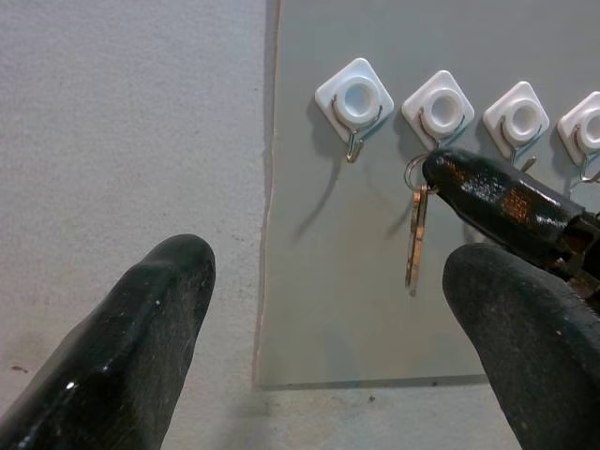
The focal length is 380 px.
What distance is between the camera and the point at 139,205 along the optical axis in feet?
0.799

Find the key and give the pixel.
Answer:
[414, 236]

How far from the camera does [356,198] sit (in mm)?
267

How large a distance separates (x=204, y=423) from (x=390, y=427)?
0.486 feet

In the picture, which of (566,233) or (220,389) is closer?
(566,233)

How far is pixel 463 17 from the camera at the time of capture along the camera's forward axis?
260 mm

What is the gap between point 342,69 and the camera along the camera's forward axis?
0.248m

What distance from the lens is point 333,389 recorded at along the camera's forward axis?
29.4 cm

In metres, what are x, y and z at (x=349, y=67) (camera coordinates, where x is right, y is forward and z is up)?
(0.029, 0.249, 0.102)

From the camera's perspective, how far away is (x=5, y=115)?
22.0 centimetres

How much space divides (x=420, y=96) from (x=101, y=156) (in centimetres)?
21.0

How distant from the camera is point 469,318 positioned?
91 mm

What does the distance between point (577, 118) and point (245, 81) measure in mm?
245

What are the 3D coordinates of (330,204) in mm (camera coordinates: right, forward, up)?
(17, 265, 13)

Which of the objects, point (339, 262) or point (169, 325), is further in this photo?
point (339, 262)

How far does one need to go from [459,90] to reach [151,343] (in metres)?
0.266

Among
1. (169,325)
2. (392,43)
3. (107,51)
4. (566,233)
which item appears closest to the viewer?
(169,325)

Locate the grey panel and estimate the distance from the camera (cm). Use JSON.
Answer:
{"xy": [374, 308], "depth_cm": 28.7}

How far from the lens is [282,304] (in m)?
0.273
